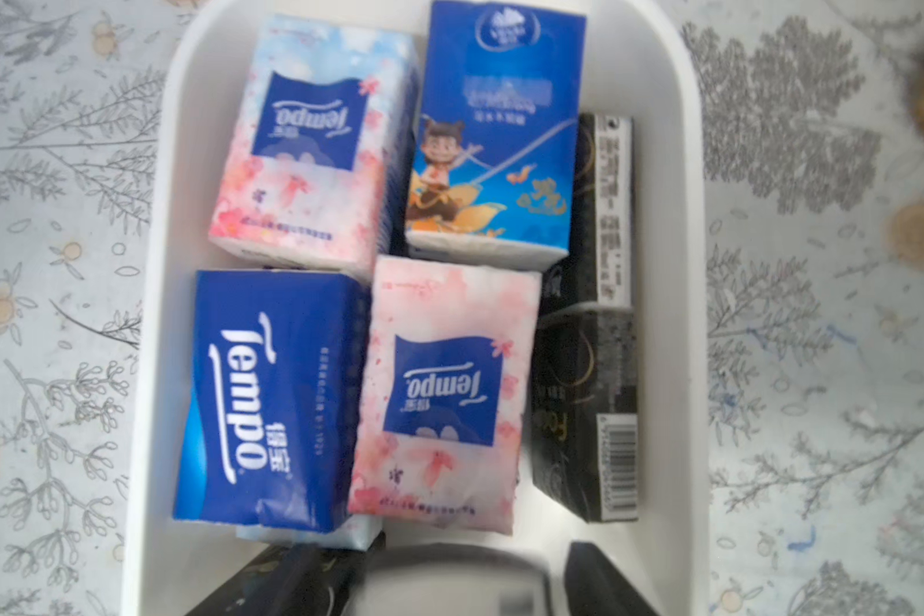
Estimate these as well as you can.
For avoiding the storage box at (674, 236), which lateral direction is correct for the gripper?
left
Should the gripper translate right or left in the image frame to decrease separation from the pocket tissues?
left
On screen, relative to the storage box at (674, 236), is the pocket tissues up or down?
down
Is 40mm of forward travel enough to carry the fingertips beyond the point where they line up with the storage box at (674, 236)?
no
